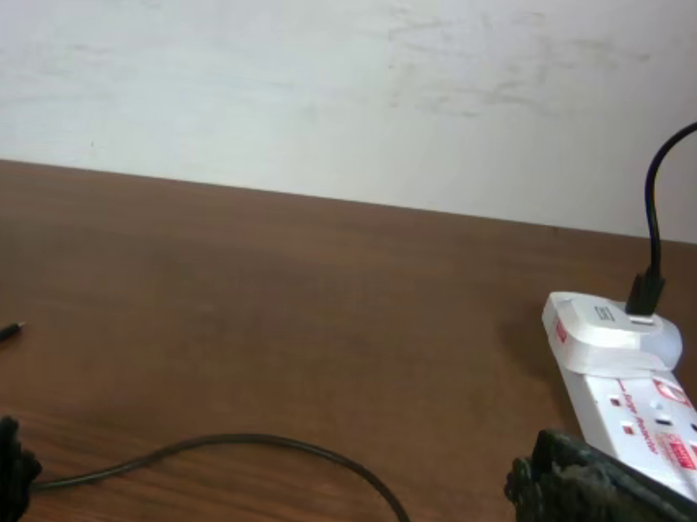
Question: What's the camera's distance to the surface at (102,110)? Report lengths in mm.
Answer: It's 595 mm away.

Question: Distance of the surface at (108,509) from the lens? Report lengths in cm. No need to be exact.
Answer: It's 25 cm away.

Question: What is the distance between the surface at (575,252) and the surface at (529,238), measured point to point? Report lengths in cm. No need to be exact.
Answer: Close to 5 cm.

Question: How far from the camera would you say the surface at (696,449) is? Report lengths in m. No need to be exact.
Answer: Somewhere near 0.31 m.

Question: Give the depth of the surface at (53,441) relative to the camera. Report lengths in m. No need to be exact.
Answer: I'd estimate 0.28 m.

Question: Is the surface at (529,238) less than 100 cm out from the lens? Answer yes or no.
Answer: yes

